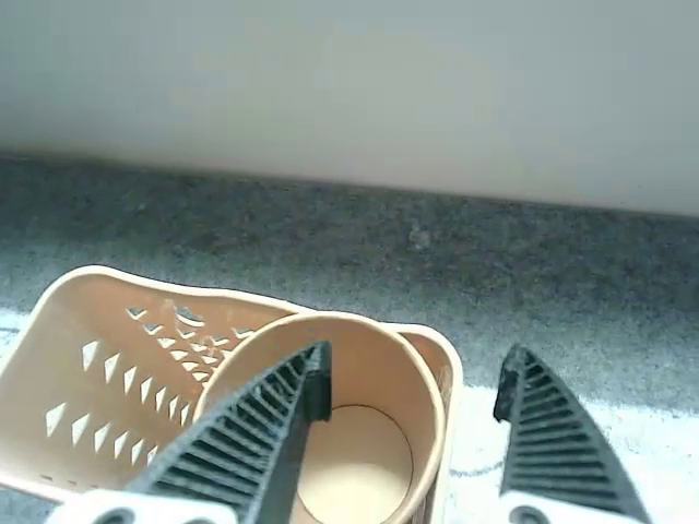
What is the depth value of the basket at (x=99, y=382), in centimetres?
20
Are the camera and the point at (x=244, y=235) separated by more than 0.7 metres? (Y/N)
N.
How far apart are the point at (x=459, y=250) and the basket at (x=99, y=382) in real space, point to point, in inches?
10
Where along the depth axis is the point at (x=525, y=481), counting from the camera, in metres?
0.08
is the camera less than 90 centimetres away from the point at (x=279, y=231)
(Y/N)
Y.
